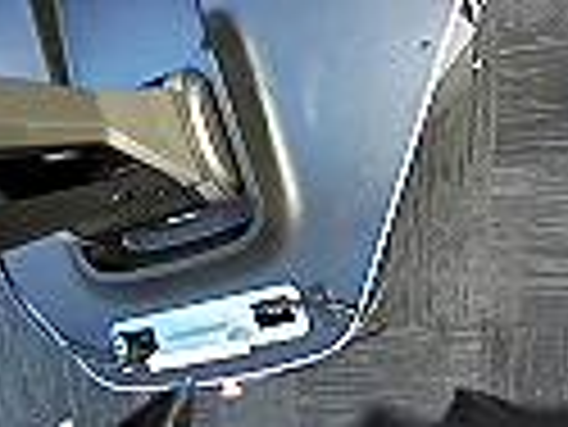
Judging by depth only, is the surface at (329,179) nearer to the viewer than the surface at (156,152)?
no
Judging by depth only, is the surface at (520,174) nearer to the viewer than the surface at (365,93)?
no
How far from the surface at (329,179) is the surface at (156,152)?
6.9 in
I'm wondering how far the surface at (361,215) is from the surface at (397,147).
2.8 in
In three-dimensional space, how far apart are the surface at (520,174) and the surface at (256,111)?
17.9 in
